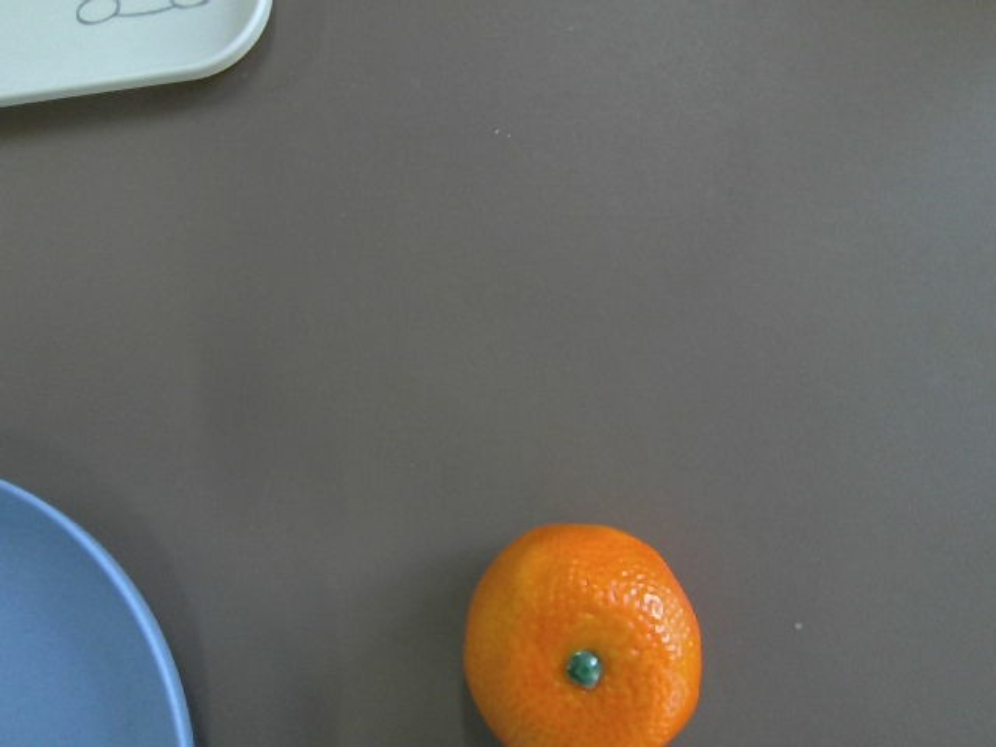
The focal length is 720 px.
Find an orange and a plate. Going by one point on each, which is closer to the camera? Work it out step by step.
Orange: pixel (582, 649), depth ≈ 19.7 cm
Plate: pixel (87, 668), depth ≈ 26.4 cm
Compare the depths: 19.7 < 26.4
Closer: orange
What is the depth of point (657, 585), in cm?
20.4
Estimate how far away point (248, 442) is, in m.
0.273
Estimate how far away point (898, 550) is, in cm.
24.1
